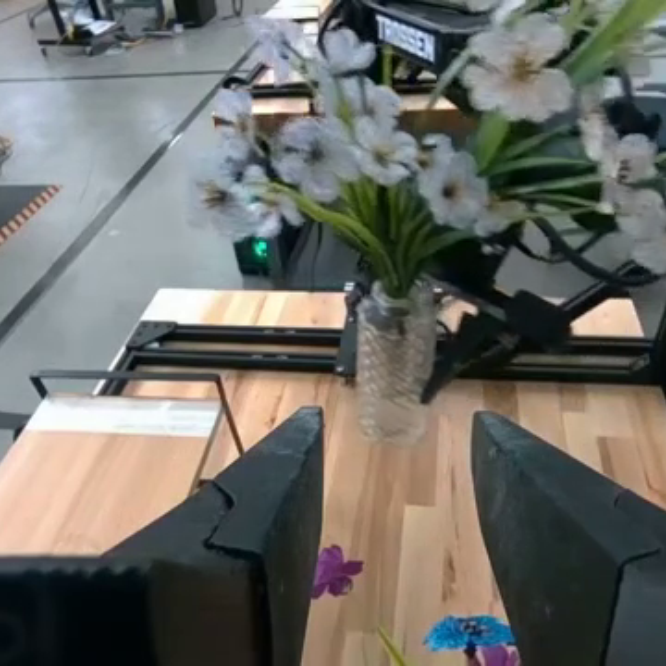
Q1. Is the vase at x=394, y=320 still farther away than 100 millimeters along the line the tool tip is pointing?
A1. yep

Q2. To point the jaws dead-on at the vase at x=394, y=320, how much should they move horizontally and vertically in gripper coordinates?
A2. right by 17 millimeters / down by 68 millimeters

